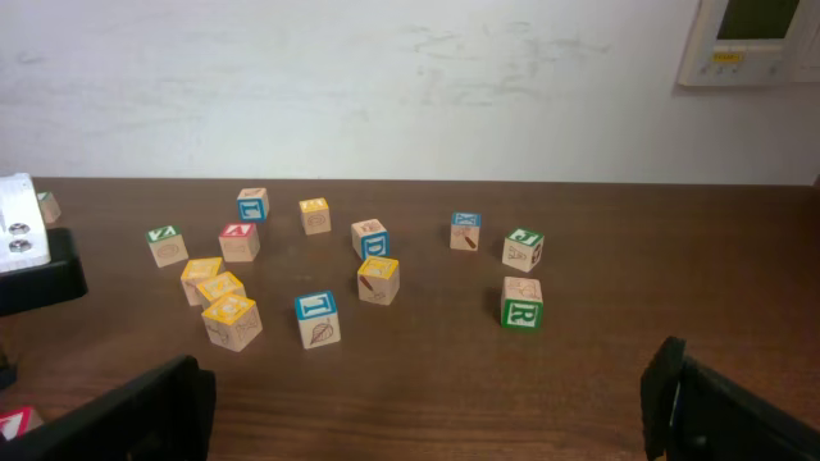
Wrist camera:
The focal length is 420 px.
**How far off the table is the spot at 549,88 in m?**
0.136 m

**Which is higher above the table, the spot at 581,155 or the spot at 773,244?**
the spot at 581,155

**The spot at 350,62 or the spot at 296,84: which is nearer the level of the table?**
the spot at 296,84

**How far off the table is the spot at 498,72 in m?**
0.156 m

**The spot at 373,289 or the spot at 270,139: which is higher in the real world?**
the spot at 270,139

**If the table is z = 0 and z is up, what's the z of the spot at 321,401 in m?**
0.000 m

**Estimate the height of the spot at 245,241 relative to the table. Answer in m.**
0.023 m

